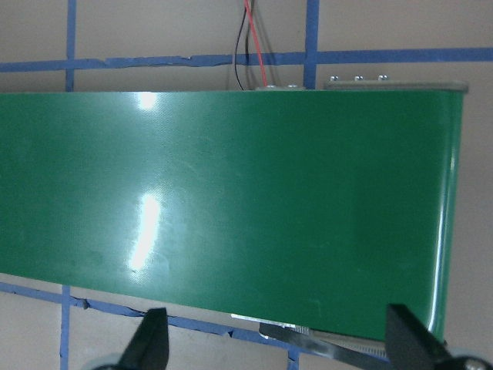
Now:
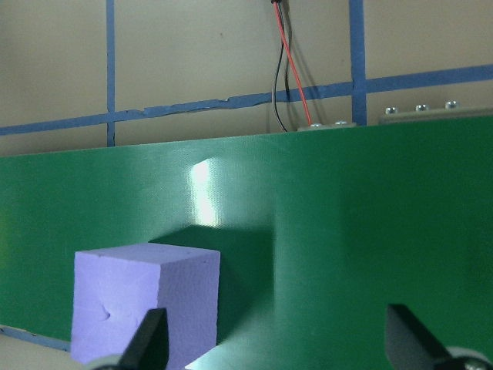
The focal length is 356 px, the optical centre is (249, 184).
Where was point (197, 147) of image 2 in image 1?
[161, 98]
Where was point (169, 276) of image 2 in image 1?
moved
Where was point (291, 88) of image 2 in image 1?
[251, 52]
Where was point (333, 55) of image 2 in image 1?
[291, 26]
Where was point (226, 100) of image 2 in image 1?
[188, 58]
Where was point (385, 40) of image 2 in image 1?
[336, 17]
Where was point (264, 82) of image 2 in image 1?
[226, 45]
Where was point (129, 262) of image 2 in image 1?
moved
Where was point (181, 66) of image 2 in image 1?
[146, 20]
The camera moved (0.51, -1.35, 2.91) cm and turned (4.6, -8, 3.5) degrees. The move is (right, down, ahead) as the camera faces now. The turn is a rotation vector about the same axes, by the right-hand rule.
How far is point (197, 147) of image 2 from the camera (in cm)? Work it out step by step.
Match in image 1: (161, 98)
Lens distortion: small
Without the rotation = (161, 98) rotated by (-4.6, 8, -3.5) degrees = (209, 133)
Parallax in y = 133 - 147 = -14 px
Pixels from centre = 133 - 184 = -51 px
Depth = (focal length * move down - pixels from centre * move ahead) / parallax = (356 * (-1.35) - (-51) * 2.91) / (-14) = (-480.6 - (-148.41)) / (-14) = -332.19 / (-14) = 23.7 cm
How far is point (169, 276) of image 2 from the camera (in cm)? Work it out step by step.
Match in image 1: it moved, so can't triangulate
Depth by eye ~ 18.3 cm
